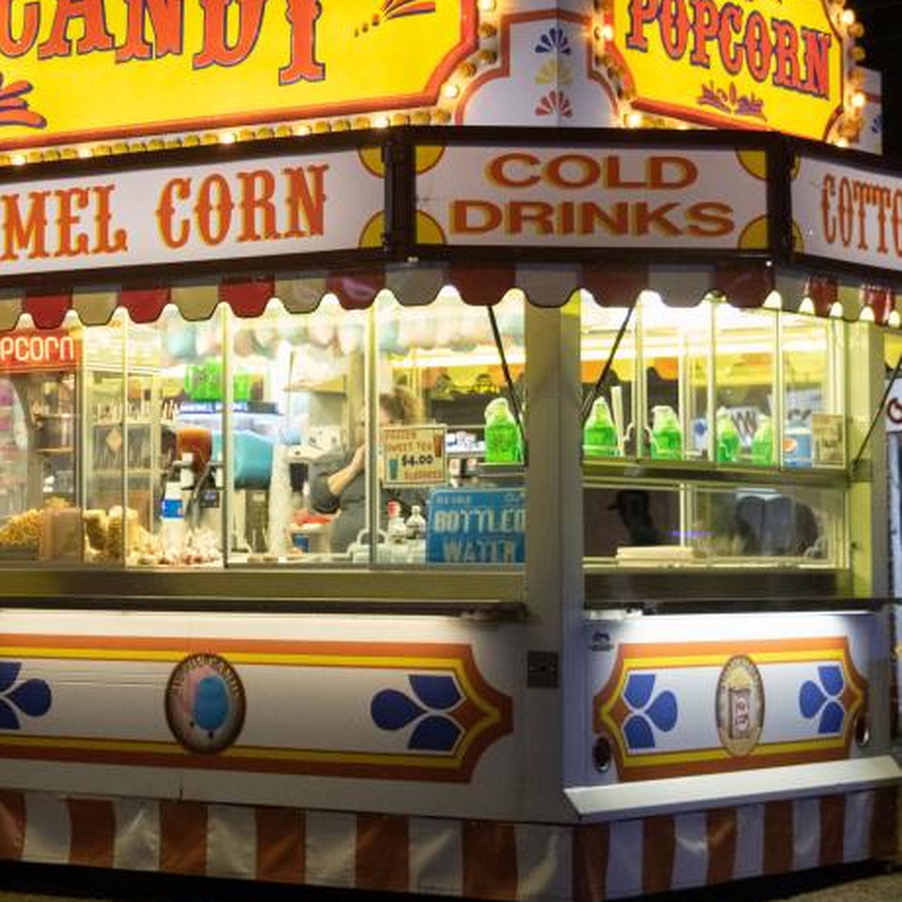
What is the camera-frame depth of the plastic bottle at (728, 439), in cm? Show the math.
Opposite edges: (727, 409), (727, 463)
Real span parallel to the image plane ≈ 28.3 cm
Apparent span = 463 - 409 = 54 px
Focal length ≈ 2610 px
Distance = focal length * real span / apparent span = 2610 * 28.3 / 54 = 1367.8 cm
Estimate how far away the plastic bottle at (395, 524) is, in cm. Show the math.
Opposite edges: (395, 498), (395, 545)
Real span parallel to the image plane ≈ 22.4 cm
Apparent span = 545 - 498 = 47 px
Distance = focal length * real span / apparent span = 2610 * 22.4 / 47 = 1243.9 cm
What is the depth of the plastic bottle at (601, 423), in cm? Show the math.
Opposite edges: (601, 396), (601, 458)
Real span parallel to the image plane ≈ 30.4 cm
Apparent span = 458 - 396 = 62 px
Distance = focal length * real span / apparent span = 2610 * 30.4 / 62 = 1279.7 cm
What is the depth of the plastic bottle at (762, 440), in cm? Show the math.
Opposite edges: (761, 414), (762, 465)
Real span parallel to the image plane ≈ 27.0 cm
Apparent span = sqrt((762 - 761)^2 + (465 - 414)^2) = 51 px
Distance = focal length * real span / apparent span = 2610 * 27.0 / 51 = 1381.8 cm
